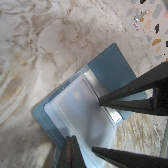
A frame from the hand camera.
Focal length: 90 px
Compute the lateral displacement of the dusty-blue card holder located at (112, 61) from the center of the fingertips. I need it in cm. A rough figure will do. 6 centimetres right
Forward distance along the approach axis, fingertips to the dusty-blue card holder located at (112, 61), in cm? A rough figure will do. around 8 centimetres
